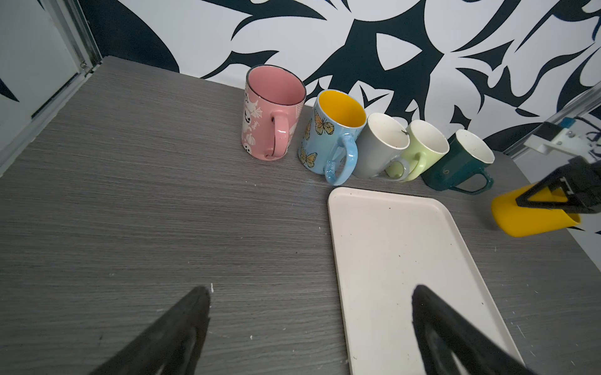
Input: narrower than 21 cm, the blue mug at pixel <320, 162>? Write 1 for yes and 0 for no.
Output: 1
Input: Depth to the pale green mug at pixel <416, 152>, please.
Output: 38 cm, roughly.
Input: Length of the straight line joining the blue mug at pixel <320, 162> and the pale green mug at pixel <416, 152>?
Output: I get 17 cm.
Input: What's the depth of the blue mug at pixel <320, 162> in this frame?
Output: Estimated at 35 cm.
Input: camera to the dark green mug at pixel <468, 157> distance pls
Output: The dark green mug at pixel <468, 157> sits about 39 cm away.
